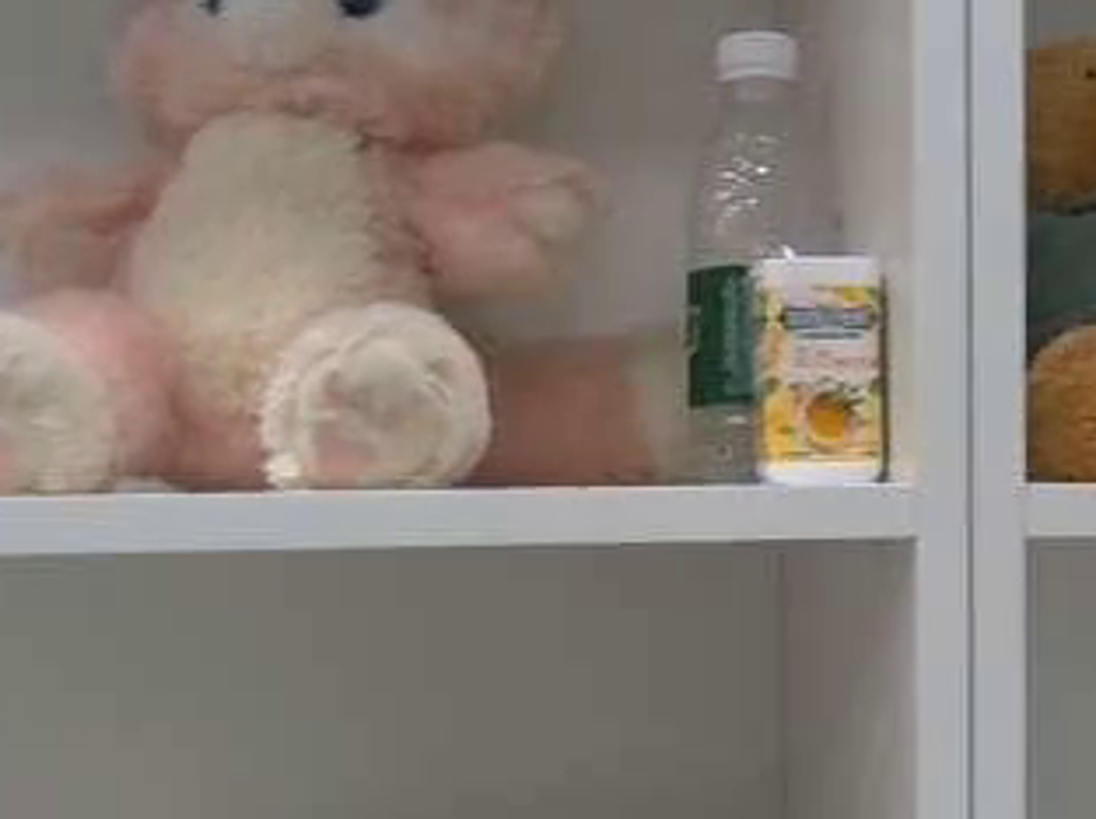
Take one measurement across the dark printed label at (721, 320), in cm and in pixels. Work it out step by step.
True span ~ 5.3 cm
Edges: (721, 267), (721, 404)
Span in the image = 404 - 267 = 137 px
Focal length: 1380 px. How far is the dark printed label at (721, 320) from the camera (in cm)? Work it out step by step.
Depth = focal length * true span / span in the image = 1380 * 5.3 / 137 = 53.4 cm
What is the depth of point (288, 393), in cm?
44.6
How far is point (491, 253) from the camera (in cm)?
53.5
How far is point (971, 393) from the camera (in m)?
0.46
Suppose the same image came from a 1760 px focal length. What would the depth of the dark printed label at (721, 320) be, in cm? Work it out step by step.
Depth = focal length * true span / span in the image = 1760 * 5.3 / 137 = 68.1 cm
